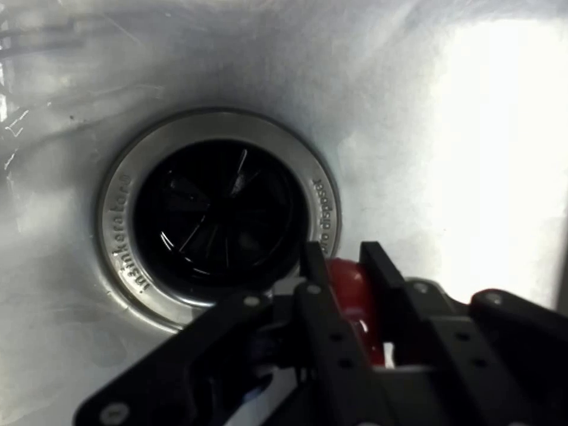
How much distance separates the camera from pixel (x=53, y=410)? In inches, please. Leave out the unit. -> 9.1
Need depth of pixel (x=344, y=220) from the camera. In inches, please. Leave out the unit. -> 8.6
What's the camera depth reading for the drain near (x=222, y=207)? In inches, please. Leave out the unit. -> 9.0
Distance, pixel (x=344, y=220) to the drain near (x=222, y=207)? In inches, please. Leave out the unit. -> 2.5
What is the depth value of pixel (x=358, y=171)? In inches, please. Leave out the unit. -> 8.3
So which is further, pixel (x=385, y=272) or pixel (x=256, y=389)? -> pixel (x=385, y=272)
